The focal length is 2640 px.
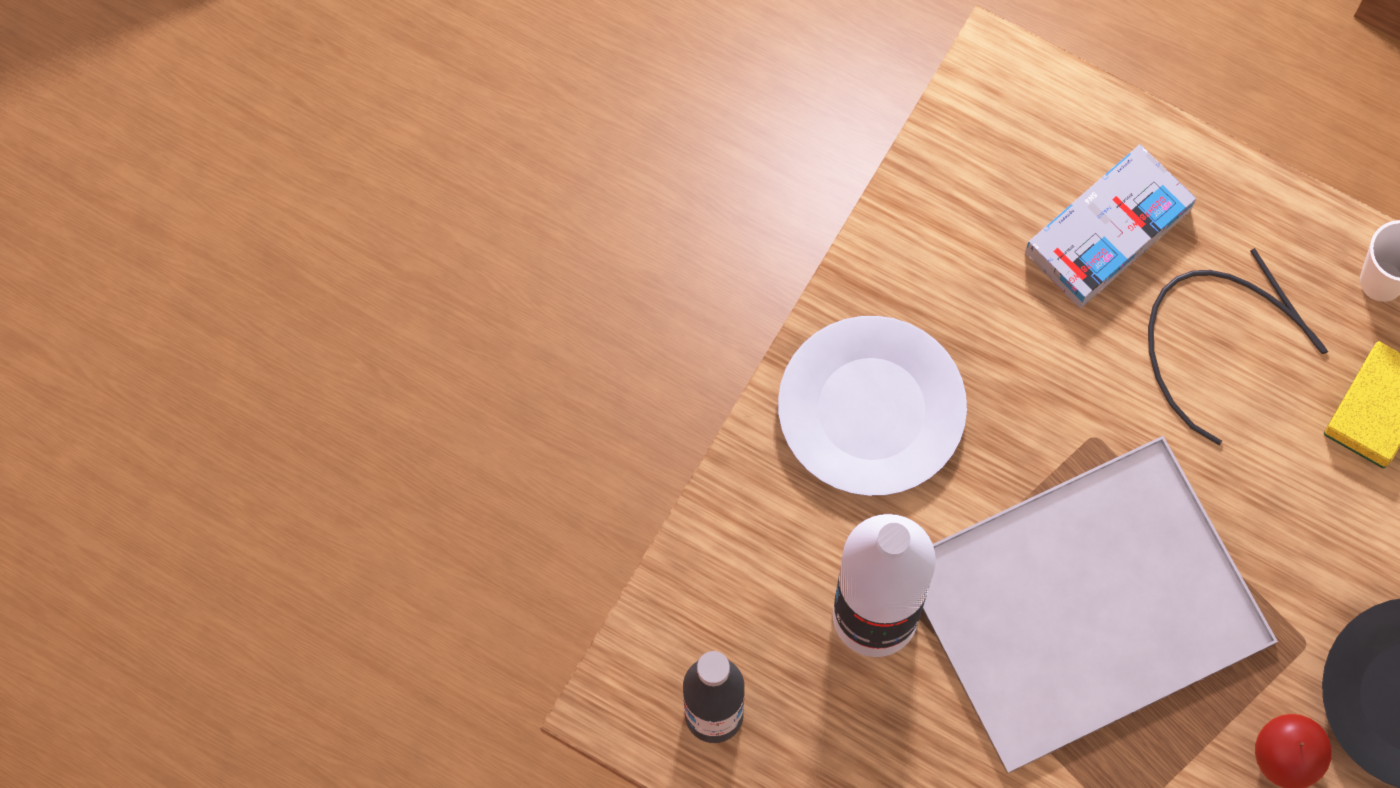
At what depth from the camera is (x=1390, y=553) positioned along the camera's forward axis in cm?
272.7

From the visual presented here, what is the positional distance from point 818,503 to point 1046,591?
25.2 centimetres

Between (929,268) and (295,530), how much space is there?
4.130ft

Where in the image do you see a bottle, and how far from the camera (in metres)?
(713, 698), 2.513 metres

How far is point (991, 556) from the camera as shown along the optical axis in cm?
272.6

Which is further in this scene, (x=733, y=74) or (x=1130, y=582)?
(x=733, y=74)

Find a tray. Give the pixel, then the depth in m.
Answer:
[1089,604], 2.710 m

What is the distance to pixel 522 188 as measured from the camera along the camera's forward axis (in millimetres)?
3883

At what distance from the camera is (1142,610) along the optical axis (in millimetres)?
2707

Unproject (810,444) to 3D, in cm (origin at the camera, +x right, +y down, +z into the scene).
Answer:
(11.5, 5.3, 275.5)

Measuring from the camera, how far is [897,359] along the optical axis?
2790 mm

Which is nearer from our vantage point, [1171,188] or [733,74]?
[1171,188]

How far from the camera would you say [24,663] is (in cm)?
367.1

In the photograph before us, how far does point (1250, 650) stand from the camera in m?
2.694

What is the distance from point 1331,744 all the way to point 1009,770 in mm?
329

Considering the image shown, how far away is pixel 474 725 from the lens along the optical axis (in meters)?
3.639

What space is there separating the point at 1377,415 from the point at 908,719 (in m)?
0.585

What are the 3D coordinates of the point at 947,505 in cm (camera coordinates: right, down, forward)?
(25.8, 11.6, 274.7)

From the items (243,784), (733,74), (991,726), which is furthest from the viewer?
(733,74)
